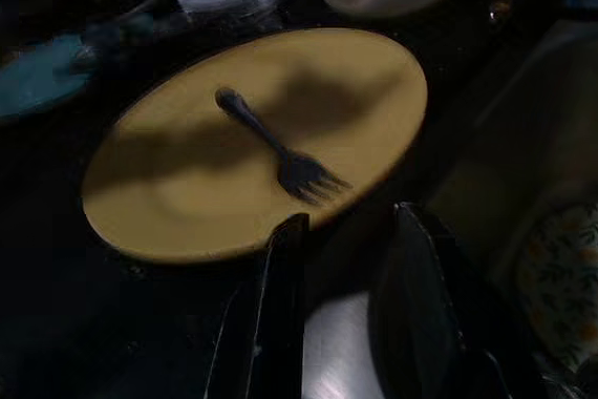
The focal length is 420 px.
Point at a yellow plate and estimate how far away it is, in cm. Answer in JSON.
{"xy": [182, 189], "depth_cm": 25.2}
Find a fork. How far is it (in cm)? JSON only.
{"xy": [305, 180], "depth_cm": 22.1}
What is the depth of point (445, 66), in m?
0.295
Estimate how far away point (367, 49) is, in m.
0.296
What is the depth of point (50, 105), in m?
0.412
